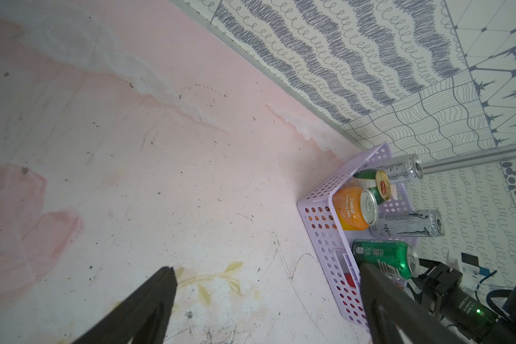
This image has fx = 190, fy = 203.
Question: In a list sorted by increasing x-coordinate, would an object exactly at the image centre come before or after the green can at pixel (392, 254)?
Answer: before

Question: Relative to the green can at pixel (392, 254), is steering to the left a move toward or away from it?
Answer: away from

